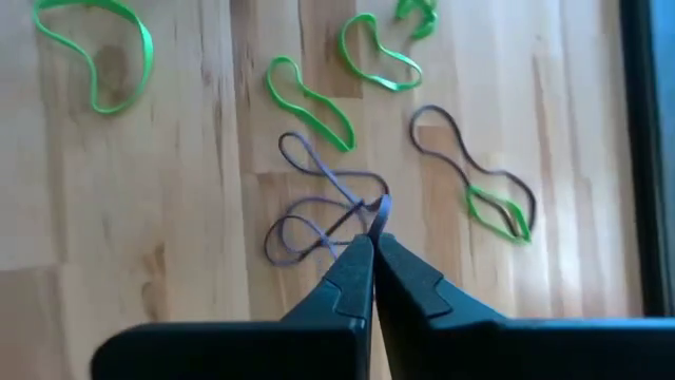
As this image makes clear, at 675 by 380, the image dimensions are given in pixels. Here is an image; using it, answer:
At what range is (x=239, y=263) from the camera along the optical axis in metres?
0.207

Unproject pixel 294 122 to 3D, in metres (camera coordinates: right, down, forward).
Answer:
(-0.033, -0.044, 0.224)

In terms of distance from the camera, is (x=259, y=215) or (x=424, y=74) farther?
(x=424, y=74)

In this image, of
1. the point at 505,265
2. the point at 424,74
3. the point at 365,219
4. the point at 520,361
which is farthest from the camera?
the point at 505,265

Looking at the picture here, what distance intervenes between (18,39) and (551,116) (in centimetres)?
38.8

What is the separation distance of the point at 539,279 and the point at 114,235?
32.9 centimetres

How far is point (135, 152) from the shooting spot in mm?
187

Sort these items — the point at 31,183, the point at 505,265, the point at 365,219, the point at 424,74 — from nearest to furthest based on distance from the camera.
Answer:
1. the point at 31,183
2. the point at 365,219
3. the point at 424,74
4. the point at 505,265

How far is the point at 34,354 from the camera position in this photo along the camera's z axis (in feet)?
0.549

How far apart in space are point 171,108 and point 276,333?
0.642 feet

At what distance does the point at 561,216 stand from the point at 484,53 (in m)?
0.169

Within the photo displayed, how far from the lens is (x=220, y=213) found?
0.669 ft

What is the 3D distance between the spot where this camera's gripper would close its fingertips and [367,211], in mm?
133

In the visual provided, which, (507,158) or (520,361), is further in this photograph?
(507,158)

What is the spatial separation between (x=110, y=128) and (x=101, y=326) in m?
0.105

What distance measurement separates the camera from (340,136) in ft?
0.773

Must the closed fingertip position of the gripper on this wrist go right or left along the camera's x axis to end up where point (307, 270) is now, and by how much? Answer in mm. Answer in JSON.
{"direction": "left", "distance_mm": 35}

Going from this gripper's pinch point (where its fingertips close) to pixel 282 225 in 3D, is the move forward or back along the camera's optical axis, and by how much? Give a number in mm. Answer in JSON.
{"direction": "forward", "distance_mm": 109}

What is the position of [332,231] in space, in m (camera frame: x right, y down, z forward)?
(-0.008, 0.028, 0.231)

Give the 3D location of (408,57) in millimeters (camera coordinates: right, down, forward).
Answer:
(49, -101, 260)

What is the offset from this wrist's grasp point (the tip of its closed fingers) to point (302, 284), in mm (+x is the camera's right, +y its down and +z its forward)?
(-38, 43, 113)

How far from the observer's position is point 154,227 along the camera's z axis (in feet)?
0.623

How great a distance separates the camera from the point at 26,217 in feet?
0.552

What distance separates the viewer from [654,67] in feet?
1.162

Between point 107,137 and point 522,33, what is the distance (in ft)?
1.106

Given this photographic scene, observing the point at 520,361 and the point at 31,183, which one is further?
the point at 31,183

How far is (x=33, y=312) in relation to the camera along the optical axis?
168mm
